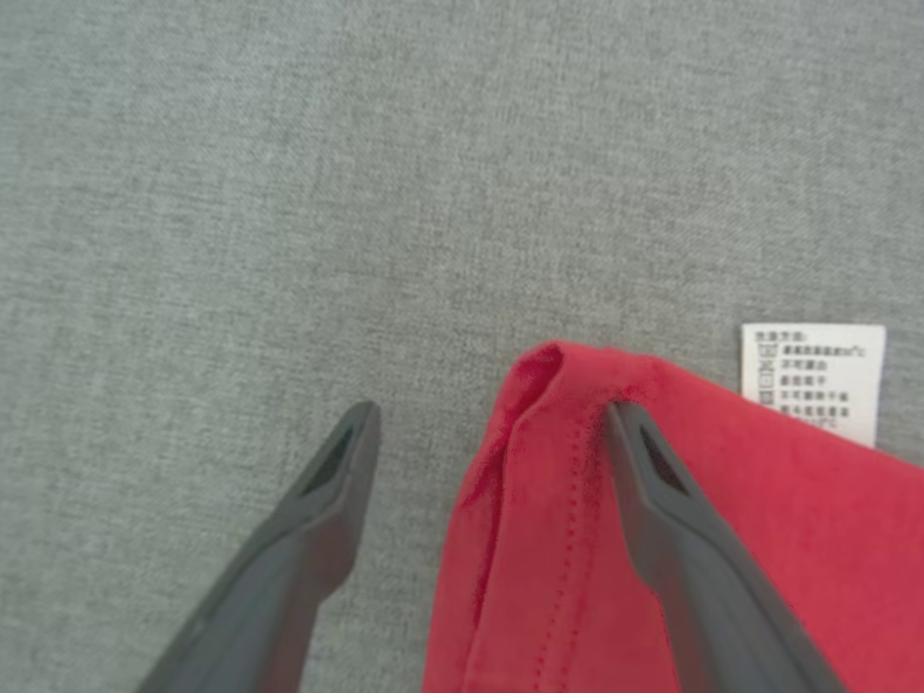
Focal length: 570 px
**Longest visible extent of the care label at pixel (812, 381)?**
2.6 centimeters

**Tell me how far into the scene the care label at pixel (812, 381) sits, measured from the camera.**
10.2 centimeters

**Check whether the width of the care label at pixel (812, 381) is under 0.76 centimeters.**
nope

